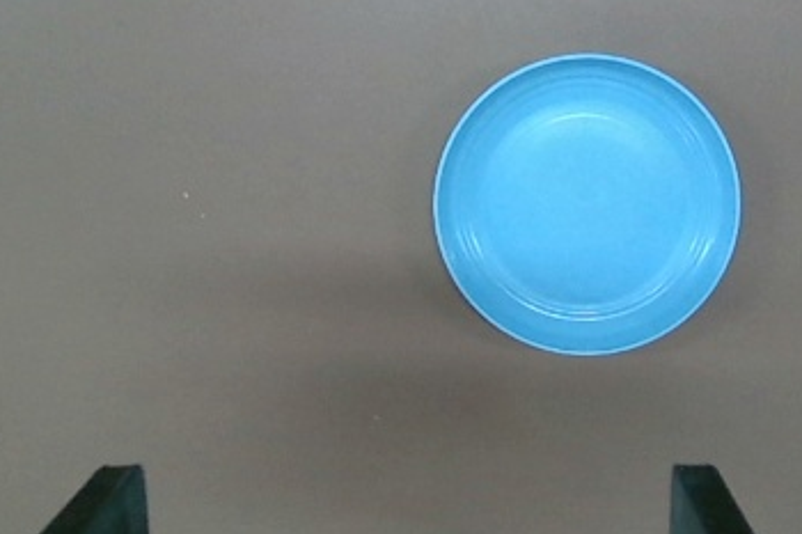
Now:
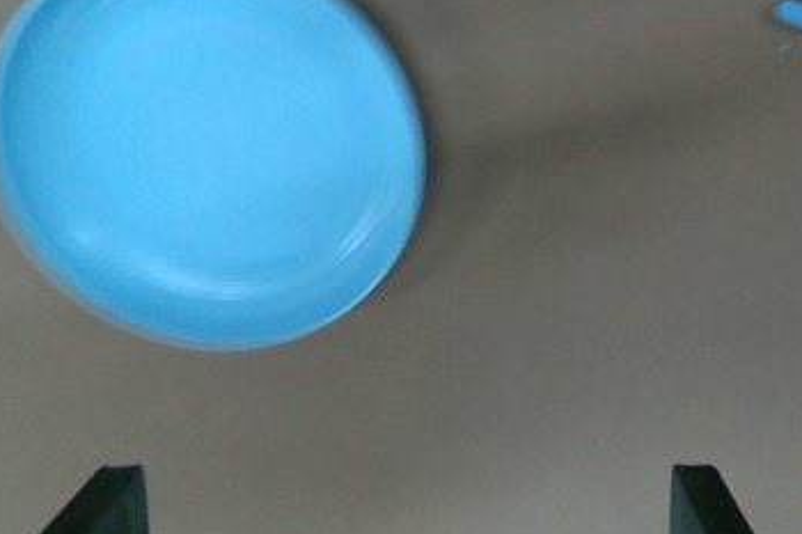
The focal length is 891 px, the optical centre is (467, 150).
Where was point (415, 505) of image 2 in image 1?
[614, 531]
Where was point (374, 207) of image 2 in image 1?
[683, 275]
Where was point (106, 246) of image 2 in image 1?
[481, 250]
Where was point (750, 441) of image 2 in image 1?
out of view
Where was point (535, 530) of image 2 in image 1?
out of view
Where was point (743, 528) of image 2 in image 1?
on the gripper
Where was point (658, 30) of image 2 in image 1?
out of view
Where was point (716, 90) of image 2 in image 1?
out of view
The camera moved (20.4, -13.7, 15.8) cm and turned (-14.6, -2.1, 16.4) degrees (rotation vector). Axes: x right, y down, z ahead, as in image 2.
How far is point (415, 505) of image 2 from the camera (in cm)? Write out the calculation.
Match in image 1: (614, 531)
Lens distortion: small
With the camera's turn undone = (614, 531) rotated by (14.6, 2.1, -16.4) degrees = (702, 232)
Parallax in x = 702 - 415 = 287 px
Pixels from centre = 702 - 467 = 235 px
Depth = (focal length * move right - pixels from centre * move ahead) / parallax = (891 * 20.4 - 235 * 15.8) / 287 = (18176.4 - 3713) / 287 = 14463.4 / 287 = 50.4 cm
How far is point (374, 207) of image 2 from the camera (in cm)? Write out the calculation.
Match in image 1: (683, 275)
Lens distortion: small
With the camera's turn undone = (683, 275) rotated by (14.6, 2.1, -16.4) degrees = (713, -22)
Parallax in x = 713 - 374 = 339 px
Pixels from centre = 713 - 467 = 246 px
Depth = (focal length * move right - pixels from centre * move ahead) / parallax = (891 * 20.4 - 246 * 15.8) / 339 = (18176.4 - 3886.8) / 339 = 14289.6 / 339 = 42.2 cm
